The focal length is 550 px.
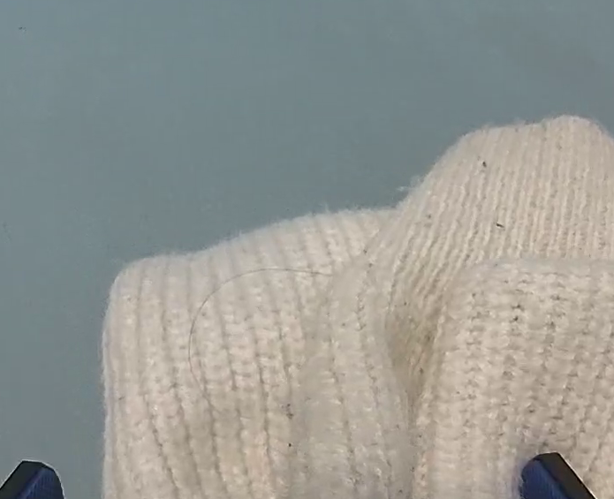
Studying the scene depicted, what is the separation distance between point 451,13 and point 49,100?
1.113ft

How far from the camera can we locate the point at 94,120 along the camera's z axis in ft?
1.139

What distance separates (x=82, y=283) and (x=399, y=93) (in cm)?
23.9

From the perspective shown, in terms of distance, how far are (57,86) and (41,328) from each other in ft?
0.695

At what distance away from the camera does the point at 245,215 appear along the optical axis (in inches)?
11.55

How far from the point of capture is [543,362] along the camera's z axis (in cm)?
14.0

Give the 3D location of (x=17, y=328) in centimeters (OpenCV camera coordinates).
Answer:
(-15.4, 4.0, 25.9)

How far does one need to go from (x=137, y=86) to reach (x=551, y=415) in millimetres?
341

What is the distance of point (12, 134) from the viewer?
344 mm

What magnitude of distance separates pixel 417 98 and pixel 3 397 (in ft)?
1.028

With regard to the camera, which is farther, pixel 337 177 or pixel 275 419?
pixel 337 177

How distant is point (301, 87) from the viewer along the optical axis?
1.186 feet

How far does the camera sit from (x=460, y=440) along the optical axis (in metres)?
0.134

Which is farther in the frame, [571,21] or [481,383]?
[571,21]

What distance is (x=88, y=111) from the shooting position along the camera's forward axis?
0.354 m

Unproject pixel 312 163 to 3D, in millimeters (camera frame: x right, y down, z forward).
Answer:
(3, -50, 318)

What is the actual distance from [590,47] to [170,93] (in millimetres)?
368

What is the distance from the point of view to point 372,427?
131 mm

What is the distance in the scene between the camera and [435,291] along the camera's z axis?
165mm

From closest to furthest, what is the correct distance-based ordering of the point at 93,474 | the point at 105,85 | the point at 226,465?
the point at 226,465 < the point at 93,474 < the point at 105,85

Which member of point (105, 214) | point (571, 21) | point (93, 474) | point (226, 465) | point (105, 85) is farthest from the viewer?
point (571, 21)

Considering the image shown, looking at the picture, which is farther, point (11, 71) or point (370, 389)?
point (11, 71)

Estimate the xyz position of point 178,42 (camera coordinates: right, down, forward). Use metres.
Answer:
(-0.099, -0.165, 0.403)
